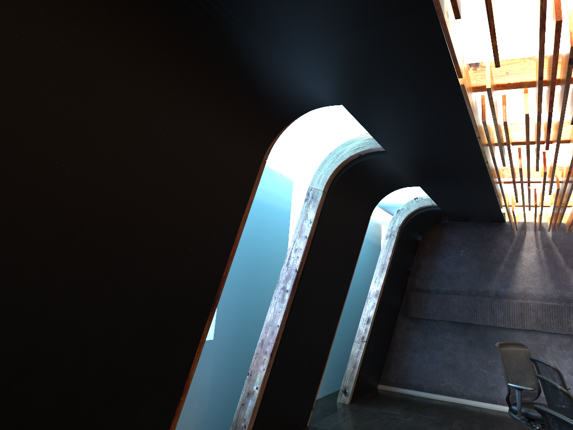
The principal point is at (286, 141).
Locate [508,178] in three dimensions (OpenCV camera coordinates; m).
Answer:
(2.68, 0.45, 5.91)

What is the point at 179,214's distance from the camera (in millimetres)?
3190

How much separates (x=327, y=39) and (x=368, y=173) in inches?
117

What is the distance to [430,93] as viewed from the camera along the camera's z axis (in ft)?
11.1

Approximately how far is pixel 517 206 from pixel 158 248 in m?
6.02

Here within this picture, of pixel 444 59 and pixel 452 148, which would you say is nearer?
pixel 444 59

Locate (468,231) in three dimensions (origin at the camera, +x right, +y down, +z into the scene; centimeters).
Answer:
(334, 166, 903)

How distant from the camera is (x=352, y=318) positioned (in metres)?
9.31

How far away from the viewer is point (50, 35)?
2.18m

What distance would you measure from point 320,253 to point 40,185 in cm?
353

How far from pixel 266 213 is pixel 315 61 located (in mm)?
3706

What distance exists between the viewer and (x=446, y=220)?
9073 mm

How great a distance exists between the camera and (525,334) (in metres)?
8.18

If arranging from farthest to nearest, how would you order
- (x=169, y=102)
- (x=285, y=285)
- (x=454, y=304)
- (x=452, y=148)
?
1. (x=454, y=304)
2. (x=285, y=285)
3. (x=452, y=148)
4. (x=169, y=102)

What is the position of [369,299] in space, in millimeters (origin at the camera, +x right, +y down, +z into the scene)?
(1325, 2517, 7827)

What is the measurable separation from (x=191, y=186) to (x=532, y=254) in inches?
289

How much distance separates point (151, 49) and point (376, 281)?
20.6 ft

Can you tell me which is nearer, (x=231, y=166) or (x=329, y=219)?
(x=231, y=166)

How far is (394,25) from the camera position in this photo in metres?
2.58

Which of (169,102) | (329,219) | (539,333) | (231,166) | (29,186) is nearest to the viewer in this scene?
(29,186)

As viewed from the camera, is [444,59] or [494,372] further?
[494,372]

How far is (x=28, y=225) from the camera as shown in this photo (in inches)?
89.9

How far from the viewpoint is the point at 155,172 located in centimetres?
292
